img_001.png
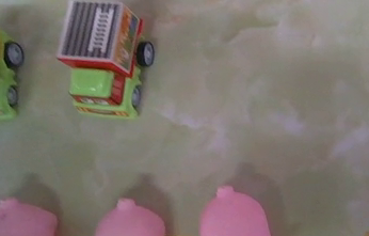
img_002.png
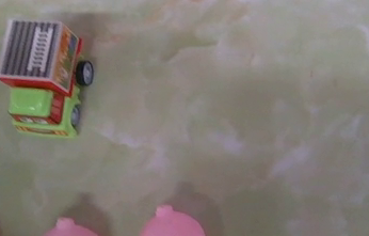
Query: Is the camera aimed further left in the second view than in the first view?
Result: No
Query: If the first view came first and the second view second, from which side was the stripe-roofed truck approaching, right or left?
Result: Right
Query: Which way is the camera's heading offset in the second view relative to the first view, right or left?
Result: Right
